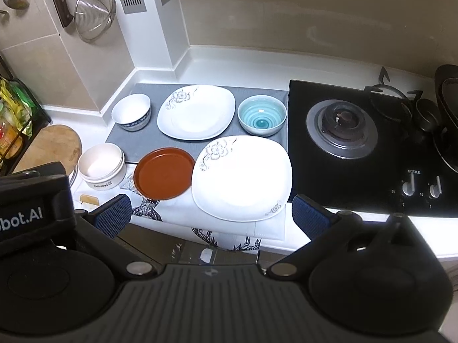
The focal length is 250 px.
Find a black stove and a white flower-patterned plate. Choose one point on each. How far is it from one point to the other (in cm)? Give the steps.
Black stove: at (354, 158), depth: about 53.1 cm
White flower-patterned plate: at (241, 179), depth: about 54.2 cm
Offset across the image: about 28.1 cm
Depth offset = 54.2 - 53.1 = 1.1 cm
Distance = sqrt(offset across the image^2 + depth offset^2) = sqrt(28.1^2 + 1.1^2) = 28.1 cm
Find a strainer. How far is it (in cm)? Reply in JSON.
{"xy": [94, 13], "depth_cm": 53.0}
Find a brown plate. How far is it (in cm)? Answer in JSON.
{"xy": [162, 175], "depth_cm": 57.0}
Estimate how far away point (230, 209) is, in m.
0.500
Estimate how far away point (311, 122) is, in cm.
62.1
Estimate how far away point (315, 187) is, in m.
0.504
